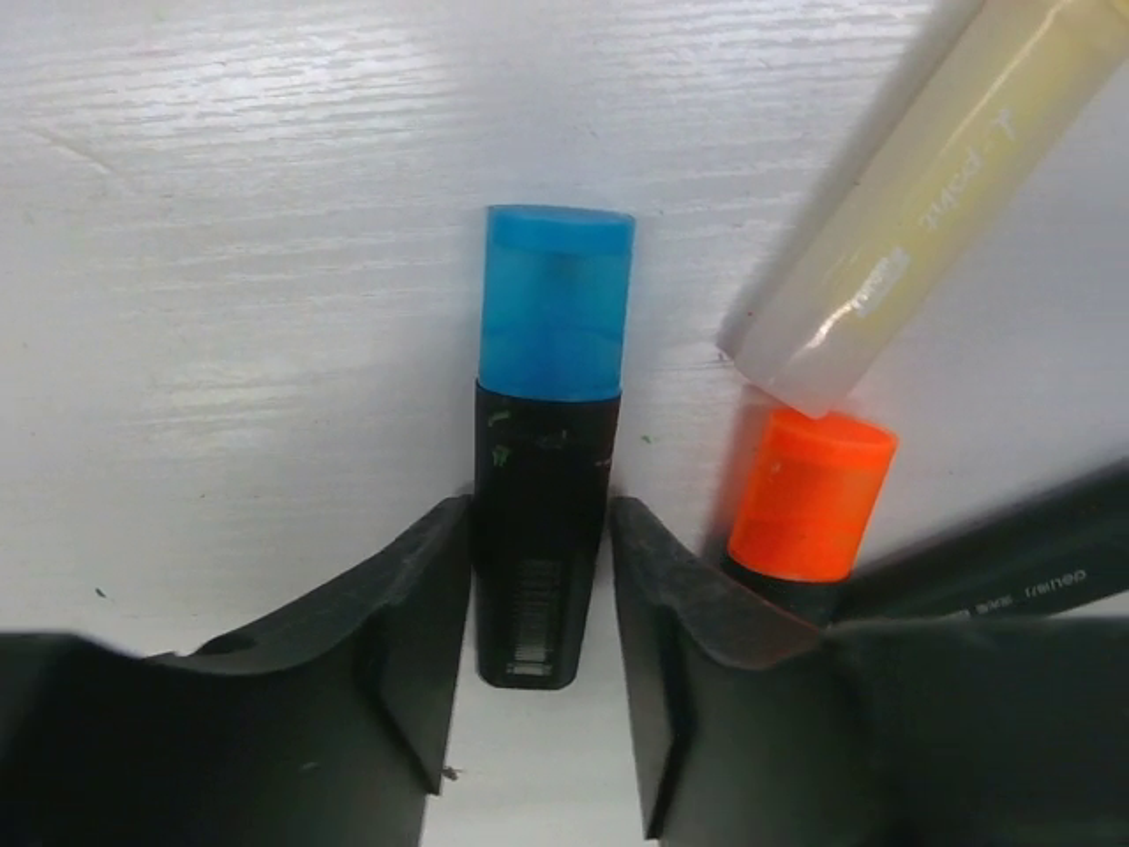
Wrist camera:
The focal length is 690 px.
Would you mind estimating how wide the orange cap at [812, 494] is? Around 2.5cm, I'd say.
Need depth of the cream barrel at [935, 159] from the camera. Close to 11.2cm.
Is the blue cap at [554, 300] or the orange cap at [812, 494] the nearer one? Going with the blue cap.
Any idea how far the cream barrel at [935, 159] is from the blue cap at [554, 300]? Looks like 6.6cm.
